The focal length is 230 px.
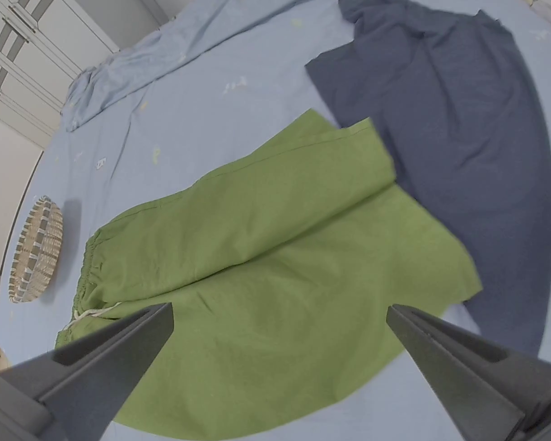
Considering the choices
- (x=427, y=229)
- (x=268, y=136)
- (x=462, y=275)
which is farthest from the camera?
(x=268, y=136)

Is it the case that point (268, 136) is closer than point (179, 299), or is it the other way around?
point (179, 299)

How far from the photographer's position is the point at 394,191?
0.217 m

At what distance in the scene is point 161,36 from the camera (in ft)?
2.031

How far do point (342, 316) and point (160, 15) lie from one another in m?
1.908

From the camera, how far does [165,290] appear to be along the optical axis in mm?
253

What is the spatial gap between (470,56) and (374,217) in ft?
0.988

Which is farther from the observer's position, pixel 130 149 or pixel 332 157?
pixel 130 149

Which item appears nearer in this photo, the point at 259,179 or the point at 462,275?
the point at 462,275

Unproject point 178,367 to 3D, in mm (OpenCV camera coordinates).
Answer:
(-107, 165, 230)

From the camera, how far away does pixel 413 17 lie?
266 mm

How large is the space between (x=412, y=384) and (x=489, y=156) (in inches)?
9.37

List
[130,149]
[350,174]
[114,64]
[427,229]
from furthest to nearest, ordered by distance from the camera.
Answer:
[114,64], [130,149], [350,174], [427,229]

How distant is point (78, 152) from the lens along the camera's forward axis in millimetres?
617

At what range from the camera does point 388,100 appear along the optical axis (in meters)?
0.256

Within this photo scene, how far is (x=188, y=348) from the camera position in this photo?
231mm

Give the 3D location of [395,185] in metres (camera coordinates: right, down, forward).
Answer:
(0.121, -0.033, 0.218)

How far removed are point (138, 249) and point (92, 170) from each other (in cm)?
41.7

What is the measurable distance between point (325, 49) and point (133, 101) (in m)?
0.559

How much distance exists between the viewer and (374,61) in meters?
0.281

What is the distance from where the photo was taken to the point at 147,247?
0.900 ft

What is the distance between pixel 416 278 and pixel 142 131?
571 mm

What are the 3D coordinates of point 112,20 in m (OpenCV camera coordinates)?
(-0.893, -1.045, 0.821)
